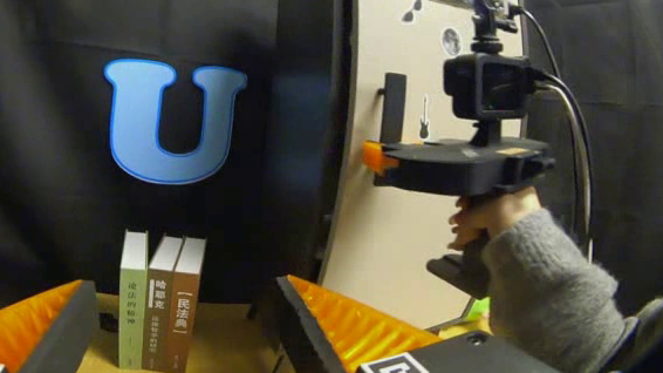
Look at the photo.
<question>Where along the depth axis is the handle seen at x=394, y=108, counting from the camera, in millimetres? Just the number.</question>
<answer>463</answer>
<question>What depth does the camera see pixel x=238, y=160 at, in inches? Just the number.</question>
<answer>34.6</answer>
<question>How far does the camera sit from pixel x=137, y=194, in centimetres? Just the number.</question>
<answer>77.7</answer>
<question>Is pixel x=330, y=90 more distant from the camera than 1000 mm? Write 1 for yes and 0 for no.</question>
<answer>0</answer>
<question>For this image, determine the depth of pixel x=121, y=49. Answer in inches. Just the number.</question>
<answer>26.5</answer>
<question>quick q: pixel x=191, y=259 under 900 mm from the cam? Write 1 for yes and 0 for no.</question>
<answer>1</answer>
